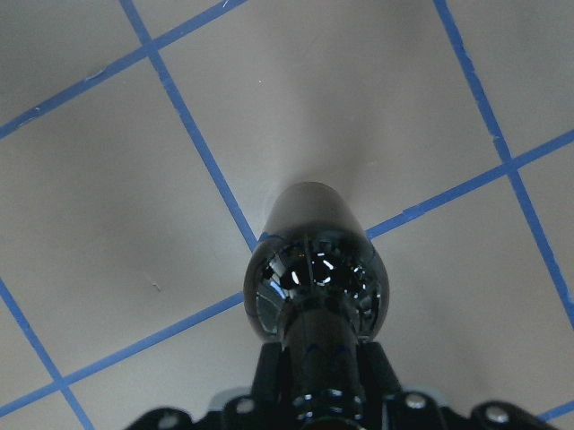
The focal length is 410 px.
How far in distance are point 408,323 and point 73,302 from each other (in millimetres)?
324

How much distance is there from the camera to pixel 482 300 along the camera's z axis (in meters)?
0.391

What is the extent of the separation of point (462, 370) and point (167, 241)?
0.310 meters

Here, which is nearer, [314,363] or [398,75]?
[314,363]

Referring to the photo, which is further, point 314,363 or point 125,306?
point 125,306

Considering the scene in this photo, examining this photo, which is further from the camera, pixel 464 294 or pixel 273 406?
pixel 464 294

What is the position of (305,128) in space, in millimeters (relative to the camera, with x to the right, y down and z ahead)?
(12, -75, 371)

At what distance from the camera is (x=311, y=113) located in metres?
0.369

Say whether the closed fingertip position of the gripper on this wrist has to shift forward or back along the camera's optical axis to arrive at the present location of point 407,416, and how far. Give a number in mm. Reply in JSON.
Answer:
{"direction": "back", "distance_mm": 55}

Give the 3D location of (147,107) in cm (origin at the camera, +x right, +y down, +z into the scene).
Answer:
(-13.0, -9.4, 37.2)

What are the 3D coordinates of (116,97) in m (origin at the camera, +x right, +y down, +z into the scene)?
(-0.158, -0.103, 0.371)

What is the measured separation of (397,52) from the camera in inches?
14.14

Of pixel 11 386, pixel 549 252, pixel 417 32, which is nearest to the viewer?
pixel 417 32

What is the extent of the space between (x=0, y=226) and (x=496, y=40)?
0.483 metres

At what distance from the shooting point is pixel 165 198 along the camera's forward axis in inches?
15.11

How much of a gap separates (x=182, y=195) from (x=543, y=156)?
1.075 feet

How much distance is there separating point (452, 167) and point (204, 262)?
0.245 m

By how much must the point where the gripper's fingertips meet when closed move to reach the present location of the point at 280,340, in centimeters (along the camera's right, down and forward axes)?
(-1.6, -0.7, 1.2)

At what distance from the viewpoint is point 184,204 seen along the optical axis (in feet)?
1.261

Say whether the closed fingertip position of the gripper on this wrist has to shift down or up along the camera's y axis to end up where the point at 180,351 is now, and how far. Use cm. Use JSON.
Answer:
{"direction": "down", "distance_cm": 7.7}

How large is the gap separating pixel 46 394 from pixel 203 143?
302 millimetres

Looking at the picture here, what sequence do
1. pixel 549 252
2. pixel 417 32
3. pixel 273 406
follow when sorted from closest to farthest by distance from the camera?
1. pixel 273 406
2. pixel 417 32
3. pixel 549 252

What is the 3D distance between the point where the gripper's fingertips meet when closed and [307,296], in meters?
0.030

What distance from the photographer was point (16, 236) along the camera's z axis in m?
0.393

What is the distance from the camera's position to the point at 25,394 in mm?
418

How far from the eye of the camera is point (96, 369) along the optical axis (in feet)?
1.350

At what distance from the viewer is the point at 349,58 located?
14.21 inches
